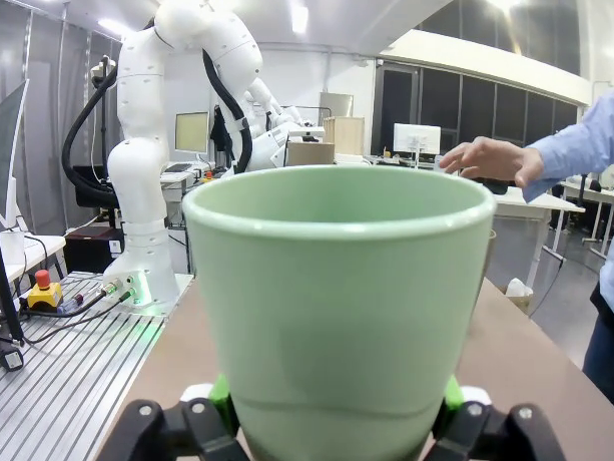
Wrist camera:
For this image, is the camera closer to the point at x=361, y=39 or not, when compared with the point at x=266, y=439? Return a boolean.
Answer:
false
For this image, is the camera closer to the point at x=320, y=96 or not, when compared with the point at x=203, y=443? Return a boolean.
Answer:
false
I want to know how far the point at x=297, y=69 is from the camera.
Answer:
about 546 centimeters
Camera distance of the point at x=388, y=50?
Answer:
about 538 centimeters
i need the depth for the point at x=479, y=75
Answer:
about 551 centimeters
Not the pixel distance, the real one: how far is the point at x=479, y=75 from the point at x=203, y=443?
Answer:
about 687 centimeters
